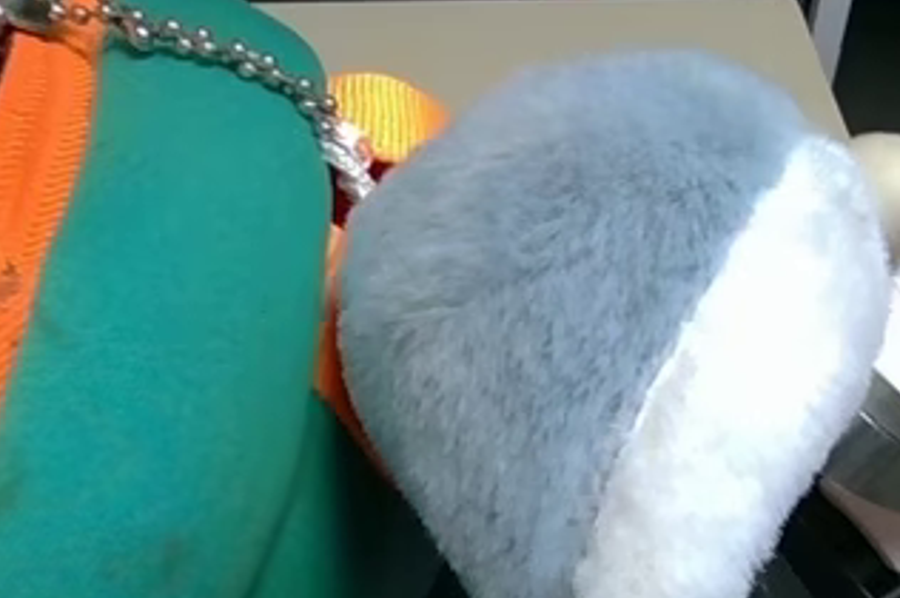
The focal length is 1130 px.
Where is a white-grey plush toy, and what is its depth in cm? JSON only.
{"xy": [602, 343], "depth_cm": 8.8}
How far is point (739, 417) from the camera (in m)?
0.088
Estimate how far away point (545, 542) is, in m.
0.086
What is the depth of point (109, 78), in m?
0.132
